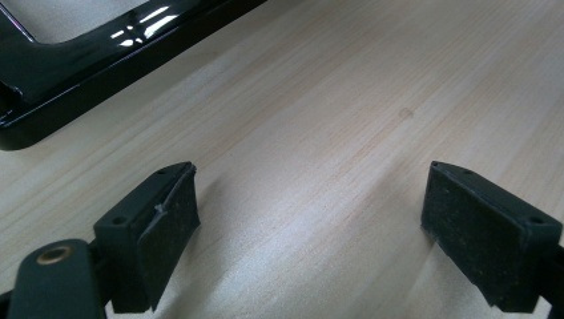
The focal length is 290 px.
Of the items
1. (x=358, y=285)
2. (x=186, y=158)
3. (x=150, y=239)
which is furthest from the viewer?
(x=186, y=158)

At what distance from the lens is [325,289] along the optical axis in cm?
9.2

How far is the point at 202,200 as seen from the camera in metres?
0.106

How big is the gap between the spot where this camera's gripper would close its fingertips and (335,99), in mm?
40

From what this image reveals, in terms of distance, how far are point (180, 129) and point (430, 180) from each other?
0.094 metres

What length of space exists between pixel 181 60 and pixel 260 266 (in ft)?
0.335

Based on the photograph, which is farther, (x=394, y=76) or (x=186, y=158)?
(x=394, y=76)

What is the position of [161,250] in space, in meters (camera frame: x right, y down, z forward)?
(-0.029, 0.022, 0.069)

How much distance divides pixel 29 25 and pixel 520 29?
256mm

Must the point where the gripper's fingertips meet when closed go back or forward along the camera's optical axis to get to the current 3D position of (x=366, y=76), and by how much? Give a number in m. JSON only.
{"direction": "forward", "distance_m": 0.021}

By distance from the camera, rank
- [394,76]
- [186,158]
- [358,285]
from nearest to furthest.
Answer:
[358,285]
[186,158]
[394,76]

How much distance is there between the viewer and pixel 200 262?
95 millimetres

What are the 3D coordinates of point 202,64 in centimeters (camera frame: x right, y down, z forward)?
(-3.8, -4.5, 13.7)

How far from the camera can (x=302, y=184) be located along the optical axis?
10.9cm

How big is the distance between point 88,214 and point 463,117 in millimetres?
154

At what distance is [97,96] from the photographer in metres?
0.123

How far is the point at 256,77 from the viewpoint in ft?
0.438

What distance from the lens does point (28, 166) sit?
0.364ft

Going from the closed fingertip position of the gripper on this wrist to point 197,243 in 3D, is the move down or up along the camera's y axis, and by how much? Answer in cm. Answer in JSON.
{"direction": "down", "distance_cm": 2.1}

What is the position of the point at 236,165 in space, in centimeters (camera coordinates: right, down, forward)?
(-1.8, 0.2, 11.2)

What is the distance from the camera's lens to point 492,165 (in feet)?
0.371

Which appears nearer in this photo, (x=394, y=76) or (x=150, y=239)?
(x=150, y=239)

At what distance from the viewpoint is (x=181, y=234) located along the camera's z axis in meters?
0.081

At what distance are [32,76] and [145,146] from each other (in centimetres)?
5.4

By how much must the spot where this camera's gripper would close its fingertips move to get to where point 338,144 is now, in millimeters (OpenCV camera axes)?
(13, -14, 4)

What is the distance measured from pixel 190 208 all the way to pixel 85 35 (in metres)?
0.101
